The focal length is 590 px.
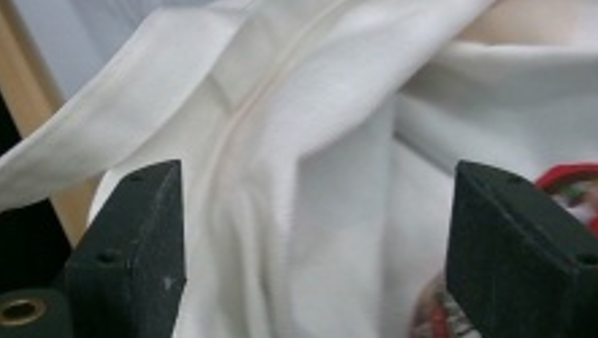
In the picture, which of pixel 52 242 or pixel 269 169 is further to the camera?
pixel 52 242

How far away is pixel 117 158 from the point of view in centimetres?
18.4

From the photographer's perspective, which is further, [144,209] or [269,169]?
[269,169]

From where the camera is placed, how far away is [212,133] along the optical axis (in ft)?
0.63

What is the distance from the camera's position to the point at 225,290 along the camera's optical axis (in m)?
0.18

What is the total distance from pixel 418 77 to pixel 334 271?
0.281 ft

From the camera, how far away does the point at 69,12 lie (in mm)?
255

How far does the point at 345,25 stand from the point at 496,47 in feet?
0.19

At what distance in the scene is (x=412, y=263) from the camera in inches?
8.57

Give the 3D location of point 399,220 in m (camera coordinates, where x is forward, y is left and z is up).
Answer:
(0.226, -0.038, -0.020)

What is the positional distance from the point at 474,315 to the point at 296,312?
0.11 m

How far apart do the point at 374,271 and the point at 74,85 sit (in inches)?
5.52

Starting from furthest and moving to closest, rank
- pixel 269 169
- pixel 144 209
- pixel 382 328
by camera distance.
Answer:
pixel 382 328 → pixel 269 169 → pixel 144 209

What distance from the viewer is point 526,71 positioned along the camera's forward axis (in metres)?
0.22

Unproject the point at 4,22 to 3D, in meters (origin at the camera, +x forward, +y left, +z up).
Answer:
(0.258, 0.134, 0.066)

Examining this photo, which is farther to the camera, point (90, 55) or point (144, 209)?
point (90, 55)

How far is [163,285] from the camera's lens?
8.7 centimetres

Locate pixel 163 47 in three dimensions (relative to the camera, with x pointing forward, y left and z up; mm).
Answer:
(179, 42, 37)

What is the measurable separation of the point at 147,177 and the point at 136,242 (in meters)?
0.02

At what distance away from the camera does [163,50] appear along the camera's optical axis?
179mm

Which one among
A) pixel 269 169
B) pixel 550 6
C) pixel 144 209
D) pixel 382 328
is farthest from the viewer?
pixel 550 6

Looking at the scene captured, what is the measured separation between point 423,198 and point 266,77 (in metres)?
0.08

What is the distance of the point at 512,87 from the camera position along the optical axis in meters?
0.22
